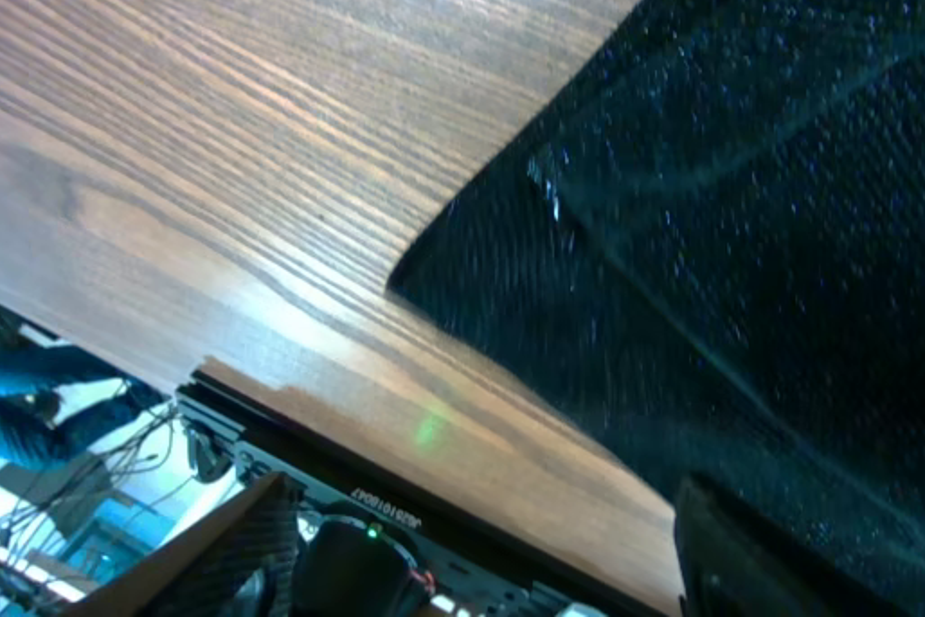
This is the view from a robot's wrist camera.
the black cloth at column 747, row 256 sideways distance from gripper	right: 8 cm
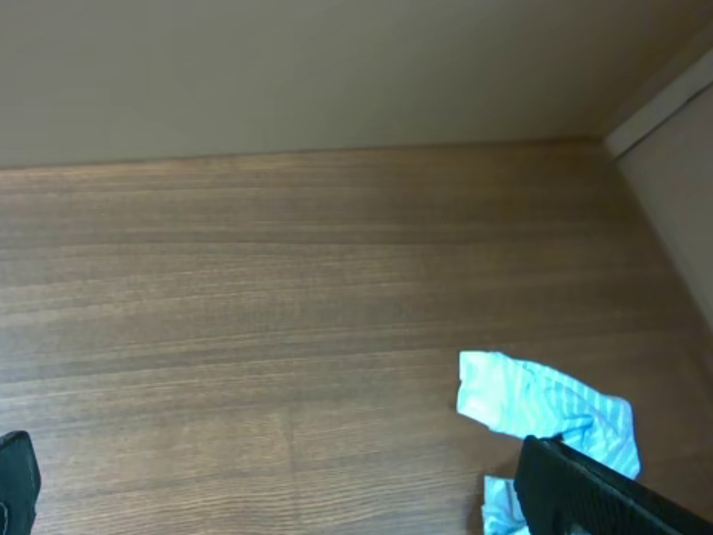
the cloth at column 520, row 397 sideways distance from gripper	right: 22 cm
